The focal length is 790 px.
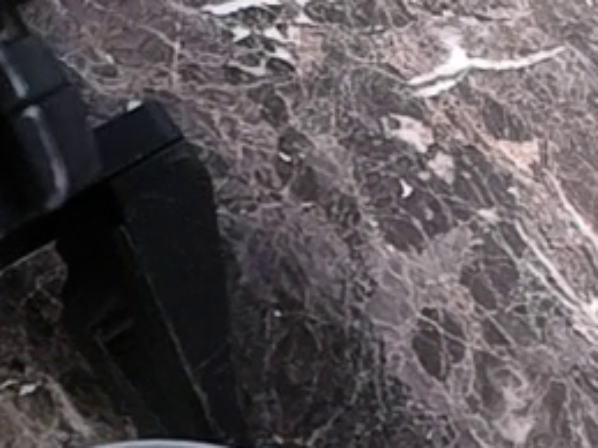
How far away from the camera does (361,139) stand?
234 mm

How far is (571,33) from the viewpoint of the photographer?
284 millimetres

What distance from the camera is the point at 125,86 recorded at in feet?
0.764

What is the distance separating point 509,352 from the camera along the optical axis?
0.201 metres

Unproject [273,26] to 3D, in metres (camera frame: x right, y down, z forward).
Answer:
(-0.007, -0.065, 0.257)

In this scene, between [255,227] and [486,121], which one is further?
[486,121]

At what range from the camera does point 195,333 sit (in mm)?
140

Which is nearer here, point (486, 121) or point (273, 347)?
point (273, 347)

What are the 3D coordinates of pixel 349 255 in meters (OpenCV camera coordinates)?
(0.013, 0.008, 0.210)

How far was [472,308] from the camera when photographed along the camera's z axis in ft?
0.678

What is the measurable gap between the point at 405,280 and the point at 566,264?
2.03 inches

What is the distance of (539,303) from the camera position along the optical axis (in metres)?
0.212

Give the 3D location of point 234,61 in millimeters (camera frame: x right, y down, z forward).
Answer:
(-19, -51, 245)

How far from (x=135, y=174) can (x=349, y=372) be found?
0.081 metres

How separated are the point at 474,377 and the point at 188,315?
88 mm

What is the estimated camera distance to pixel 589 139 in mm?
252

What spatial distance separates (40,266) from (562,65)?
0.191m

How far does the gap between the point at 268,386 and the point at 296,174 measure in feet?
0.212

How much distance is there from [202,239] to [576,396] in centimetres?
11.4

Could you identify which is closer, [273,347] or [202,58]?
[273,347]

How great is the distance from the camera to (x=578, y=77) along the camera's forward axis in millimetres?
269
